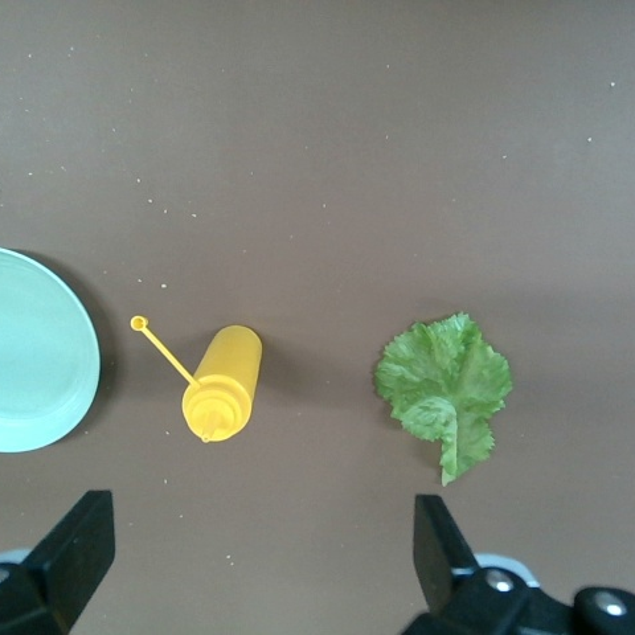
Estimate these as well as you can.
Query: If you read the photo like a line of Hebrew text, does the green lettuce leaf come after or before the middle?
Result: before
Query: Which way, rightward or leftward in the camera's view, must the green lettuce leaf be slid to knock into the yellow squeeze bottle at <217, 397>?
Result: leftward
